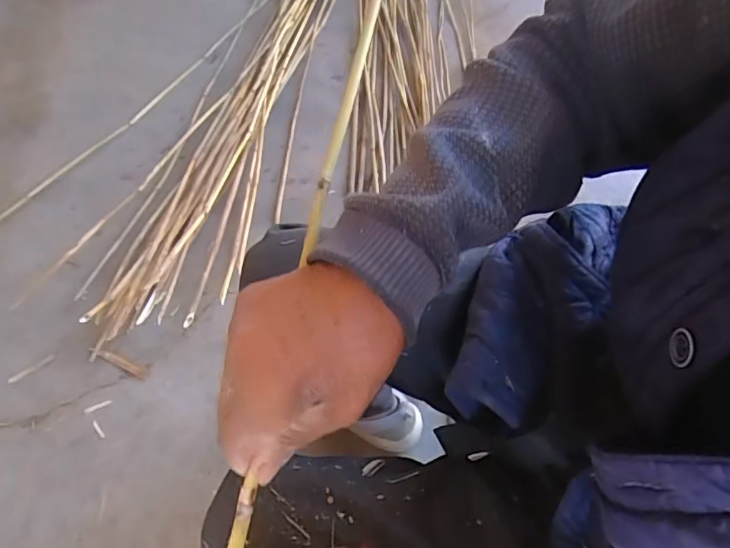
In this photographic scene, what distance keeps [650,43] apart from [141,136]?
3.983 ft

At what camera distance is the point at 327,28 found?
4.982ft

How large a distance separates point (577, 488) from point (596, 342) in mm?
101

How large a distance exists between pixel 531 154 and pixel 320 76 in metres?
1.287

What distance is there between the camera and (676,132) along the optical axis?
28.0 cm

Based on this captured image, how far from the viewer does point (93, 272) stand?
99.2cm

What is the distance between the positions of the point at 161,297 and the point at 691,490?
36.77 inches

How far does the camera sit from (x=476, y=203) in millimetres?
269

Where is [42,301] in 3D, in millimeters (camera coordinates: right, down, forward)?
(-587, 50, 939)

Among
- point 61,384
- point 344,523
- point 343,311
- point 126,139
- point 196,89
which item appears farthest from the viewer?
point 196,89

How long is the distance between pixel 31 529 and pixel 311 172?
32.66 inches

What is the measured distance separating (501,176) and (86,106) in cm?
133.9

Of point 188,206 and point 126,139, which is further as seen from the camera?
point 126,139

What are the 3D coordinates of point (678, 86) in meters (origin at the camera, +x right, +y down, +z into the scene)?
(0.155, -0.093, 0.271)

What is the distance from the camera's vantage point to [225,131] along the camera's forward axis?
47.43 inches

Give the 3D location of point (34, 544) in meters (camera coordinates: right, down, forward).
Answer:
(-0.471, 0.385, 0.739)

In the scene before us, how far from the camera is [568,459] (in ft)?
1.240

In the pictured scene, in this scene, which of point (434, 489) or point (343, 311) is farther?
point (434, 489)

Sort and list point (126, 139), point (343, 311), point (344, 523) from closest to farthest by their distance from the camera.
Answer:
1. point (343, 311)
2. point (344, 523)
3. point (126, 139)

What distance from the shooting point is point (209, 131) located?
1.200 m

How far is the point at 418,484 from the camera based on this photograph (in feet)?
1.355

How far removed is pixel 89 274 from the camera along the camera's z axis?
101.9 centimetres

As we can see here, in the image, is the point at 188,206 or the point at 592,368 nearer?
the point at 592,368
